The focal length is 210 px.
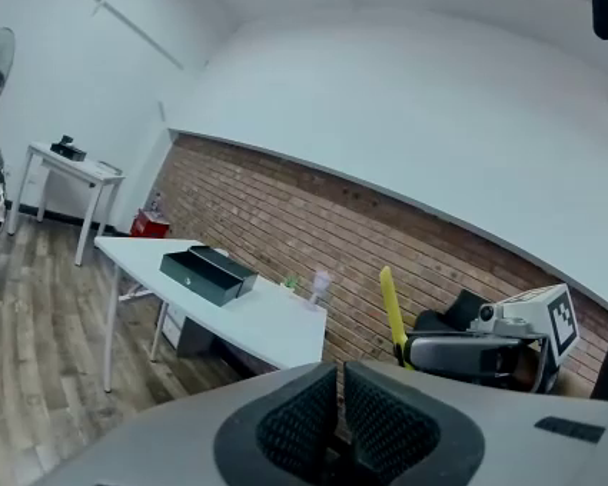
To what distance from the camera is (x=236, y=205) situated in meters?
1.572

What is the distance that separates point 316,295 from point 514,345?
845 millimetres

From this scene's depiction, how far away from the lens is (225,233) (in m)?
1.568

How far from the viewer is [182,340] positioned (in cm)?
118.5

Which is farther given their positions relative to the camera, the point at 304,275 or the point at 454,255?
the point at 304,275

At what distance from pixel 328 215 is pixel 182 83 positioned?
8.099 ft

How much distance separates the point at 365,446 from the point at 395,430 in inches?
1.12

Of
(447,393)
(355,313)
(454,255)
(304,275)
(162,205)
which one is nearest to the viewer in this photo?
(447,393)

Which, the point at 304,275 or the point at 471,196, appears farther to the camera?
the point at 304,275

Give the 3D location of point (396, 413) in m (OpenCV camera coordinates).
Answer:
(0.031, 0.060, 0.058)

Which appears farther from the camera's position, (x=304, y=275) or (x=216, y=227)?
(x=216, y=227)

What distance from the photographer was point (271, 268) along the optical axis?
1.329 m

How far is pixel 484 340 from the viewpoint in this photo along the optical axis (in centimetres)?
13.1

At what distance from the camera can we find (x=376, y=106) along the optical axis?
1045 mm

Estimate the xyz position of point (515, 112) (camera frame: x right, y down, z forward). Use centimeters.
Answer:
(101.5, -68.6, 68.2)

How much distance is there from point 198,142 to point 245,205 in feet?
3.685

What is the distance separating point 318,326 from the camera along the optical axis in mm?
781

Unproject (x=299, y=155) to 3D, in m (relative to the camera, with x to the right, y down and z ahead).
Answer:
(-0.032, -0.516, 1.231)

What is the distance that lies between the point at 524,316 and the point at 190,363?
60.82 inches

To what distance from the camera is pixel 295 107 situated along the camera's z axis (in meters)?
1.315

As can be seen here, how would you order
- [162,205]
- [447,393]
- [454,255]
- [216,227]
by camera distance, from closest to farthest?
[447,393], [454,255], [216,227], [162,205]

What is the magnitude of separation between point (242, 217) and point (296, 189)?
1.467ft

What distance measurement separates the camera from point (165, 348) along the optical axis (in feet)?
3.900
